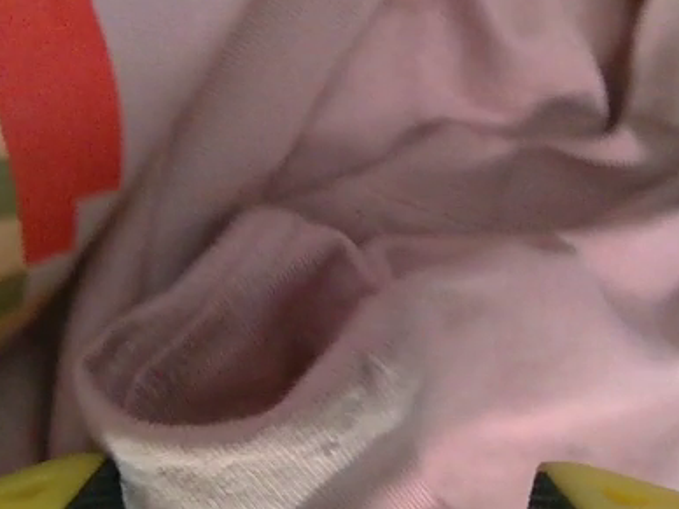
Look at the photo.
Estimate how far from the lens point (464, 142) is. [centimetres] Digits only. 14.3
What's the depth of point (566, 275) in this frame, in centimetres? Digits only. 12.5
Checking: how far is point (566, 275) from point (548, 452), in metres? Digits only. 0.033
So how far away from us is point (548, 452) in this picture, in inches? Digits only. 5.0
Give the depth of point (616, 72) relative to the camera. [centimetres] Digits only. 15.4
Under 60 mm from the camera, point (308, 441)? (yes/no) No.
